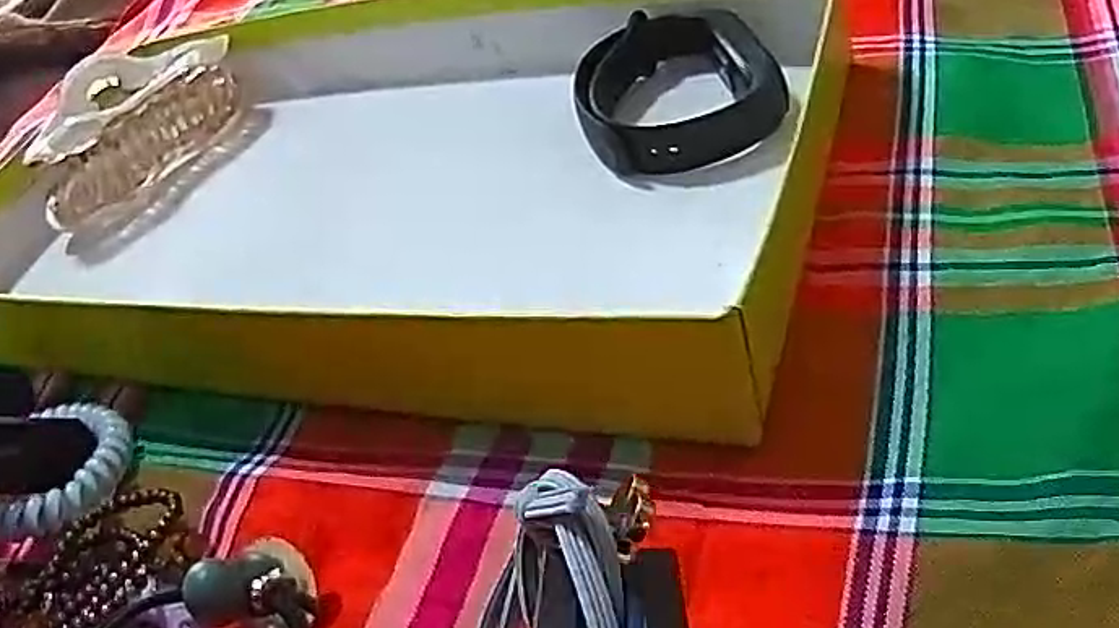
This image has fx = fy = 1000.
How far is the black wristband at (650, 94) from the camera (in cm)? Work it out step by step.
Physical size ≈ 5.6 cm
Edges: (579, 110), (778, 66)
Apparent size = √((778 − 579)² + (110 − 66)²) = 204 px
Distance = focal length × physical size / apparent size = 1000 × 5.6 / 204 = 27.5 cm
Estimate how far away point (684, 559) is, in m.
0.174
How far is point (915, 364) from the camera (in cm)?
19.3
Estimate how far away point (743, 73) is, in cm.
26.1
